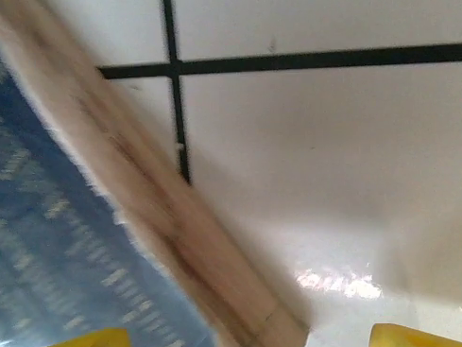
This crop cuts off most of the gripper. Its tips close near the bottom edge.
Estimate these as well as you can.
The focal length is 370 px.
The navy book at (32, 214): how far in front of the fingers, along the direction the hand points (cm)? About 4.8 cm
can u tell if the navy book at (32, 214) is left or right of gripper Left
